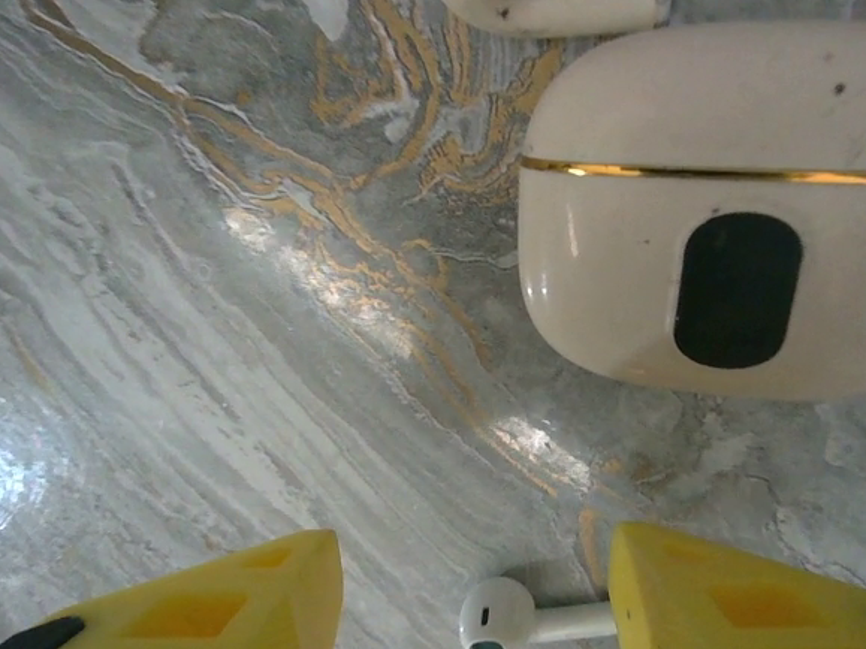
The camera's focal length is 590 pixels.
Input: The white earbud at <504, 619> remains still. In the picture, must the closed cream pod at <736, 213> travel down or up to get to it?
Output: down
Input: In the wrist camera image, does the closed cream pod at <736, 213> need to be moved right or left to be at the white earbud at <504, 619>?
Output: left
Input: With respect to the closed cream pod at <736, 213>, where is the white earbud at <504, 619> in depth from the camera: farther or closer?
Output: farther
